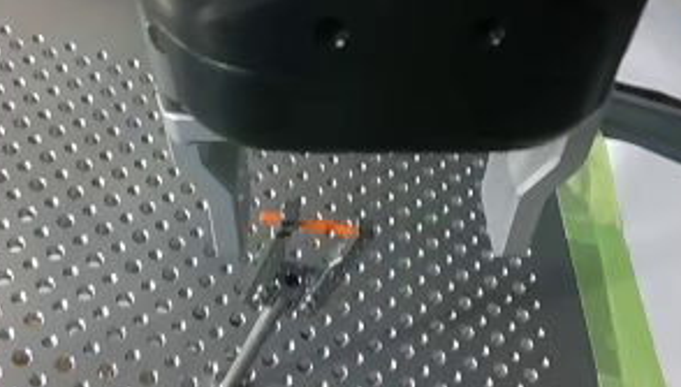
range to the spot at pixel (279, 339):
15 in
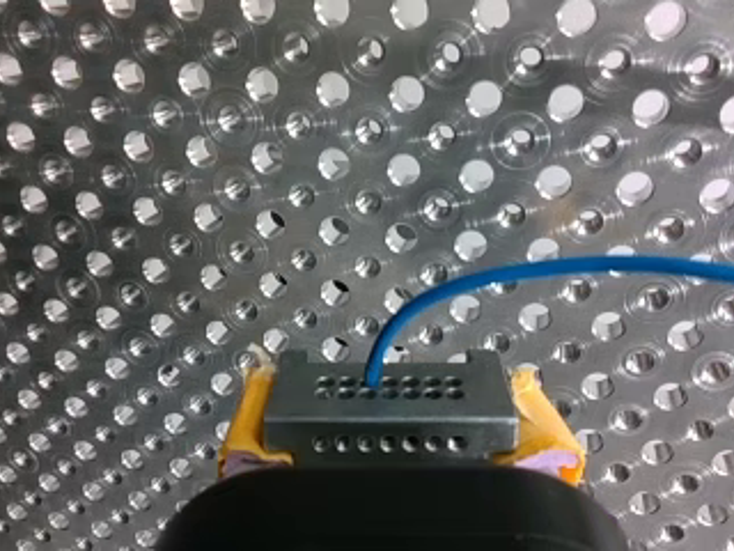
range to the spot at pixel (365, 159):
8 in
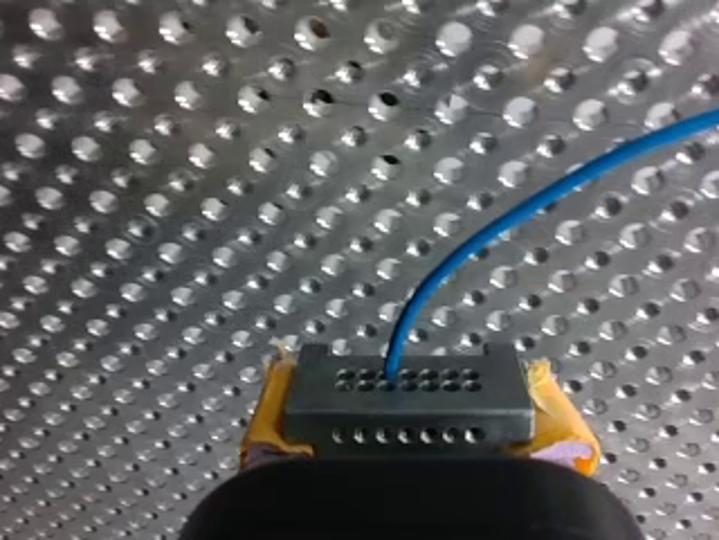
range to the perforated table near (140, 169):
9 in
